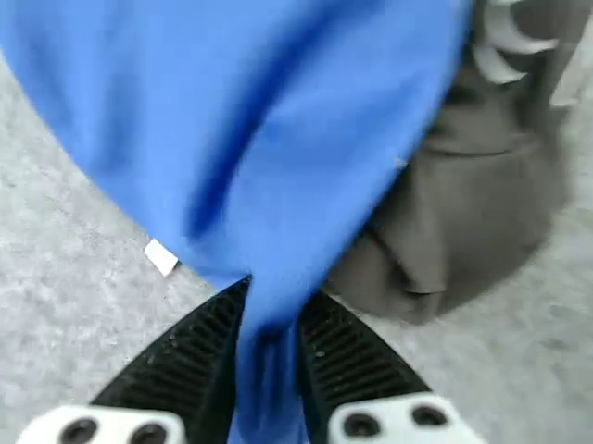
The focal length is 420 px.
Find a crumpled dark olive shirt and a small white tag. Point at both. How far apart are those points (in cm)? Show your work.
Crumpled dark olive shirt: pixel (464, 212), depth ≈ 14.3 cm
Small white tag: pixel (160, 256), depth ≈ 16.3 cm
Offset across the image ≈ 11.0 cm
Depth offset = 16.3 - 14.3 = 2.0 cm
Total distance = √(offset across the image² + depth offset²) = √(11.0² + 2.0²) = 11.2 cm
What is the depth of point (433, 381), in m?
0.170
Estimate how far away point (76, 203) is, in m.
0.159
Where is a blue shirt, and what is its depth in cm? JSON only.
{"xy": [250, 120], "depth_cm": 13.4}
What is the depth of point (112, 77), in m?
0.137
